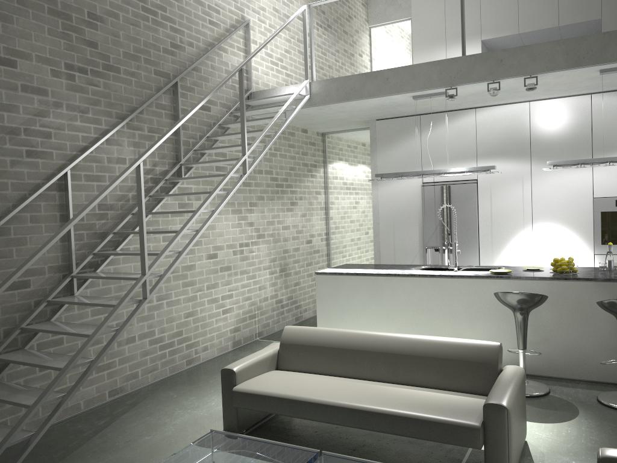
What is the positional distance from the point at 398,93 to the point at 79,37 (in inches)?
132

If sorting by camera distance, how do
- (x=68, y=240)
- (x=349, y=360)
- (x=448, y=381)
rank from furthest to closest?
(x=68, y=240) → (x=349, y=360) → (x=448, y=381)

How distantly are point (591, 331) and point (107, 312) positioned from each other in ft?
14.8

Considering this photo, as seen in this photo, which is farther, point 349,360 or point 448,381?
point 349,360

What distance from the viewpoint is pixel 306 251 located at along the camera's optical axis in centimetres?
842

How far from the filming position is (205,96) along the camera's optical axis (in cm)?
490

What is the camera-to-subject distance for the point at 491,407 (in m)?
3.14

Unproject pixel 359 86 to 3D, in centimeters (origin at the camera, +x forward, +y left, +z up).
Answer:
(634, -60, 172)

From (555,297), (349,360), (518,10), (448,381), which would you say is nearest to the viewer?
(448,381)

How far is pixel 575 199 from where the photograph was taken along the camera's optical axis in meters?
6.66

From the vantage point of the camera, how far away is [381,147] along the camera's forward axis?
7.82m

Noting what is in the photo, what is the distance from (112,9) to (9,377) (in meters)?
3.42

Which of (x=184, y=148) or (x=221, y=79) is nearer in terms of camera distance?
(x=184, y=148)

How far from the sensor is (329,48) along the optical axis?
30.4ft

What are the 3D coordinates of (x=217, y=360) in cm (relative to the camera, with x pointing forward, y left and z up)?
(623, 106, -151)

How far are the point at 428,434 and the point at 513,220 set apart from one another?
4.45 m

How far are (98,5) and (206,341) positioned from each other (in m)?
3.69

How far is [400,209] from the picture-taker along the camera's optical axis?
7734 millimetres

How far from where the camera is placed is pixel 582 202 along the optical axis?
21.7 feet

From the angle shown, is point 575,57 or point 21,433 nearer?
point 21,433

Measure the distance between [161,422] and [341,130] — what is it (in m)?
5.75

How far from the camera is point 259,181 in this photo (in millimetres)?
7278

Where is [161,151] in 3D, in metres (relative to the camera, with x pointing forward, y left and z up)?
(5.65, 1.56, 0.85)
